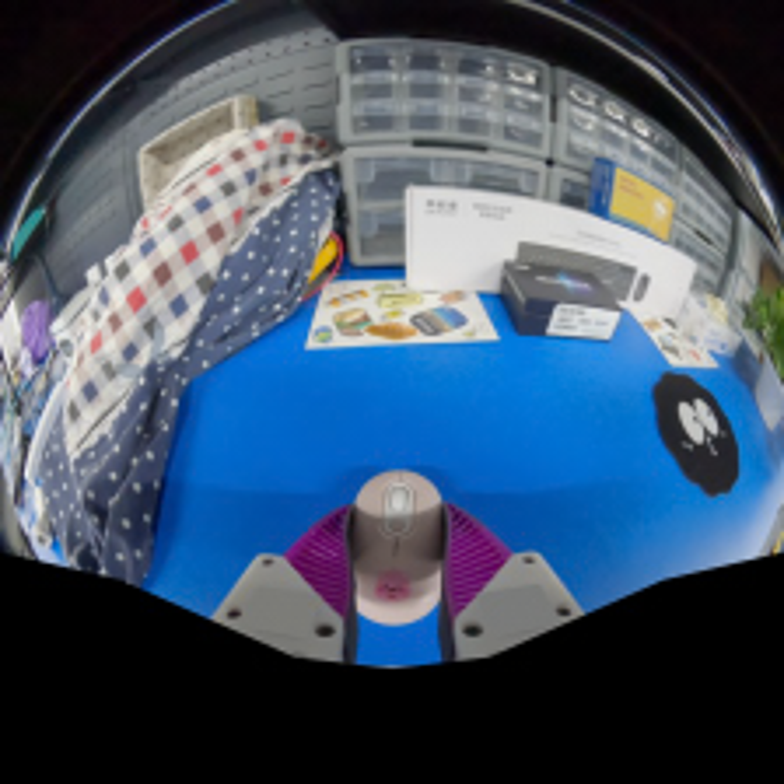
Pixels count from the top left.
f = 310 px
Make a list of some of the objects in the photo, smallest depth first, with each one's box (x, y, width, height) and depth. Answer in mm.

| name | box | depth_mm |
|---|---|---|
| black box | [500, 262, 120, 78] | 296 |
| clear plastic drawer cabinet | [546, 164, 46, 46] | 312 |
| clear plastic drawer cabinet | [340, 147, 206, 119] | 337 |
| white box | [406, 186, 290, 132] | 340 |
| sticker sheet | [308, 280, 189, 70] | 367 |

